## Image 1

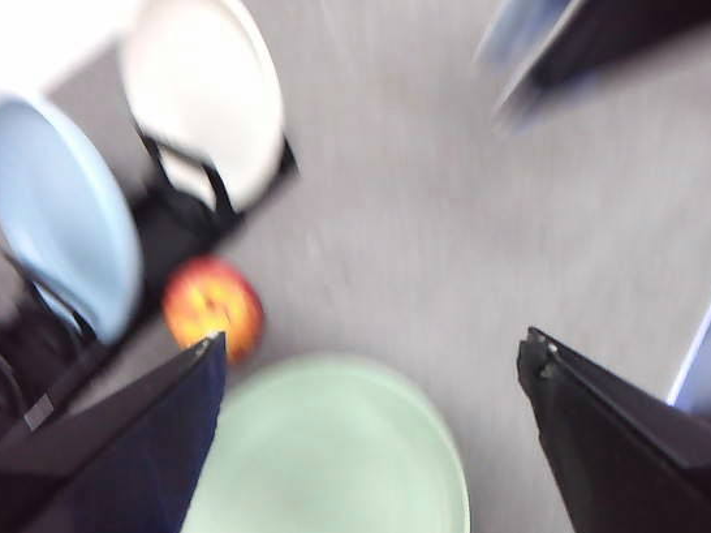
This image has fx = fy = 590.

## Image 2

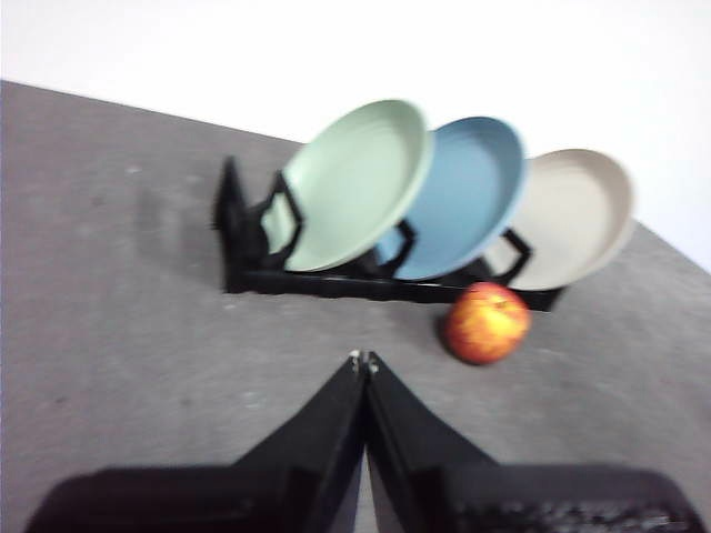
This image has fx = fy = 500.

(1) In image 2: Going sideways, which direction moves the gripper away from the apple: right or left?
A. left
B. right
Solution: A.
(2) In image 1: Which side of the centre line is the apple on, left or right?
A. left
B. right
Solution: A.
